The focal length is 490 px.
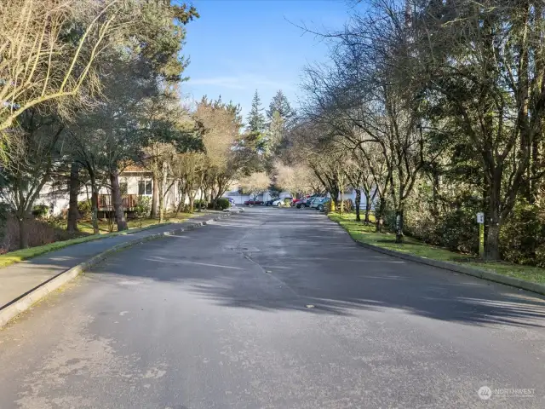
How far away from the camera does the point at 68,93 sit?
10.8 metres

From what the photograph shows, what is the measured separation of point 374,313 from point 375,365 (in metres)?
2.37

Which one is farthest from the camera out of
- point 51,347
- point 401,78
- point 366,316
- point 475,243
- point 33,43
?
point 475,243

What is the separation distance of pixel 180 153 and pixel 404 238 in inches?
706

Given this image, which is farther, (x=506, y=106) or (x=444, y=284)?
(x=506, y=106)

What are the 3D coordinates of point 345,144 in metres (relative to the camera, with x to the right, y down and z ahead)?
(4.13, -3.41, 27.77)

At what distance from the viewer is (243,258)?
48.4 ft

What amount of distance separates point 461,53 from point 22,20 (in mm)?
9471

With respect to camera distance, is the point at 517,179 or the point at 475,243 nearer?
the point at 517,179

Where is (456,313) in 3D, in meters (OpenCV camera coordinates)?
(2.80, 1.66, 7.43)

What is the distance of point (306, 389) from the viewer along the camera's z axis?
177 inches

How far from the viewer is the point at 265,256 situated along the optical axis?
1525 cm

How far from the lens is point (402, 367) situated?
5.05 m

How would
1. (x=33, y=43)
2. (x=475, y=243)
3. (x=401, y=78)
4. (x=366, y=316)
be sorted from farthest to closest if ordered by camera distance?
(x=475, y=243) > (x=401, y=78) > (x=33, y=43) > (x=366, y=316)

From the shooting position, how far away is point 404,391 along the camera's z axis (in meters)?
4.44

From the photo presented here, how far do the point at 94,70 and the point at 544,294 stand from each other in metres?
11.5

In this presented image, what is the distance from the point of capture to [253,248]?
1792cm

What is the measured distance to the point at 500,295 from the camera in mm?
8992

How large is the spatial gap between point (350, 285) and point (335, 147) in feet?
60.5

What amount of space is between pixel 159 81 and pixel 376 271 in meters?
24.0

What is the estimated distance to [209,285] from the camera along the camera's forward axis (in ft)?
32.9

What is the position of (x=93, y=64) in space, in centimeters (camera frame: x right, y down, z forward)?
(-496, -388, 1355)

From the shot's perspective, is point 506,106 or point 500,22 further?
point 506,106
